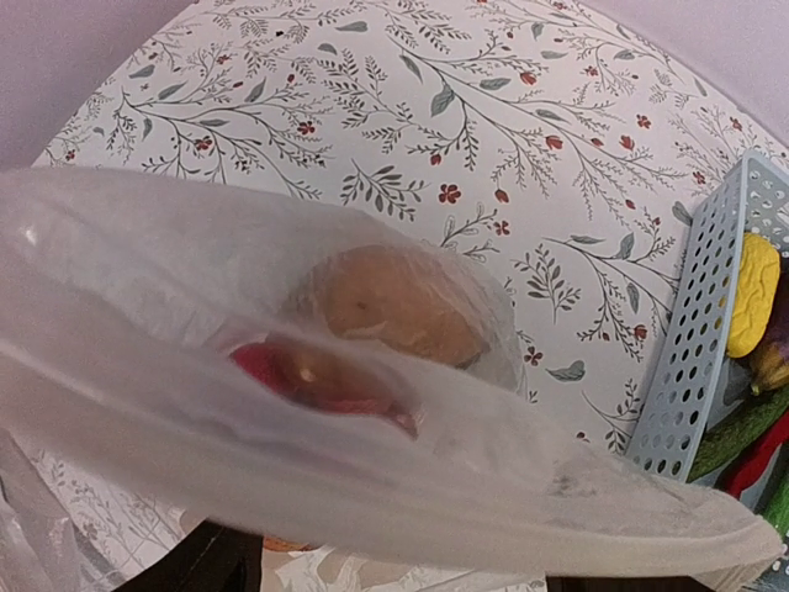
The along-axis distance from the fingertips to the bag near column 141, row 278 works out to 18.4 cm.
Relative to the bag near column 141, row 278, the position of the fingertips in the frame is lower.
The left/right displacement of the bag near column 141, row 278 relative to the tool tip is 18.5 cm to the left.
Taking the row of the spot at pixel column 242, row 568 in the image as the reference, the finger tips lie above it.
